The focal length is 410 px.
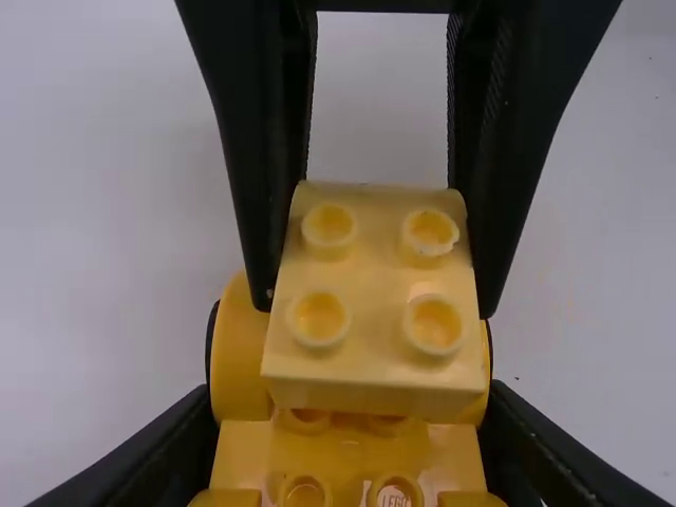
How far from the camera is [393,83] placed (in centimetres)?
19.9

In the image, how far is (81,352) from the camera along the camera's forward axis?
0.353 feet

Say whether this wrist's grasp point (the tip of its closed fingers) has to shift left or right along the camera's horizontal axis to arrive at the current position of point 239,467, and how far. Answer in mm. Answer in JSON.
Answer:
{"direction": "left", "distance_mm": 20}

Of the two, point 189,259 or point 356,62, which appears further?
point 356,62

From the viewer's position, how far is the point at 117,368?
0.105 meters

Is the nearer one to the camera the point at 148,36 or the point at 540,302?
the point at 540,302

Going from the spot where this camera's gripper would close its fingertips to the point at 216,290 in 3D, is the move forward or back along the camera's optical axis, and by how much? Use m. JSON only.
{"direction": "forward", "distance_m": 0.027}

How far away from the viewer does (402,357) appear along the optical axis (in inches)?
2.41

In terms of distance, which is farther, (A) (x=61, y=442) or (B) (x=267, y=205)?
(A) (x=61, y=442)

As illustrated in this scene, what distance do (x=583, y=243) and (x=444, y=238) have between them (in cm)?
9.5

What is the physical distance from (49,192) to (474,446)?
155 millimetres

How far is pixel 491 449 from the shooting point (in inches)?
3.31

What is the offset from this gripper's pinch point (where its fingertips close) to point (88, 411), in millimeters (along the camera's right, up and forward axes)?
(-63, -3, 4)

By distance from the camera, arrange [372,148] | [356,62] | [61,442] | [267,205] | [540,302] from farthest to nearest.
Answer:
[356,62], [372,148], [540,302], [61,442], [267,205]

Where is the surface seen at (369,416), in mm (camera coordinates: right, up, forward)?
(4, -30, 76)

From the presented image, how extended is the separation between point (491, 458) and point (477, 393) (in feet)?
0.111

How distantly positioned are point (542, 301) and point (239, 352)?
0.093 m

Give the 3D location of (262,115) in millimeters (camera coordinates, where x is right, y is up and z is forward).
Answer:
(-12, 21, 60)

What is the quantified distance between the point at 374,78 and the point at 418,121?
0.129 feet

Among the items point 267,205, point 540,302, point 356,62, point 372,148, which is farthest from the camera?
point 356,62

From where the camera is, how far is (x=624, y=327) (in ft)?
0.396

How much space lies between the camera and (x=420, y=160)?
0.164 meters

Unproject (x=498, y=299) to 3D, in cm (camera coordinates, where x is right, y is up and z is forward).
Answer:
(2.7, -0.7, 7.3)

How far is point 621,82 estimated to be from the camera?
0.696 ft

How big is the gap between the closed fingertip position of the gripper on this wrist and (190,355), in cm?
4.5

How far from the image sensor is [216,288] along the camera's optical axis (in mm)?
122

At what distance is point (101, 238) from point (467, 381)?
0.401 feet
